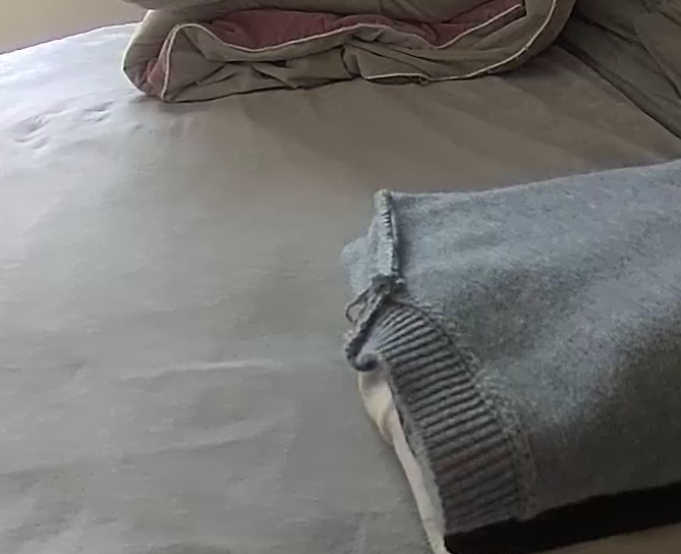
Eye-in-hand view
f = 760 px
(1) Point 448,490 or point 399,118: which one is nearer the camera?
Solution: point 448,490
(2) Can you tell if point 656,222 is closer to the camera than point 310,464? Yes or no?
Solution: yes
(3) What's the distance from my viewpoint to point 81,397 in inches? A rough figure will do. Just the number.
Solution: 14
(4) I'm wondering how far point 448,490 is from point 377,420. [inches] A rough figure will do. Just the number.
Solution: 5
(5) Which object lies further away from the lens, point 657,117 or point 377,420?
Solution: point 657,117
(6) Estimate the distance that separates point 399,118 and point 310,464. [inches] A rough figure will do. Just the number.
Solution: 17
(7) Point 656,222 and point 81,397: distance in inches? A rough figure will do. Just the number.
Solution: 11
